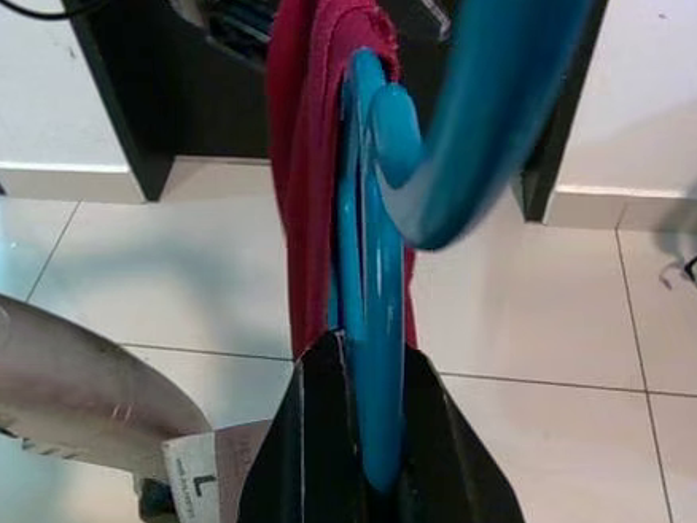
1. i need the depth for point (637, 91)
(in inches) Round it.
39 inches
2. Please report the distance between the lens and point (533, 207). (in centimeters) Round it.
120 centimeters
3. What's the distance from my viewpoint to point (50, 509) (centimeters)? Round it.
91 centimeters
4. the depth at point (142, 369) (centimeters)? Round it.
51 centimeters
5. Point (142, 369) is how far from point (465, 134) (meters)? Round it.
0.49 meters
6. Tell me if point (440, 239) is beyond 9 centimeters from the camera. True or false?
False
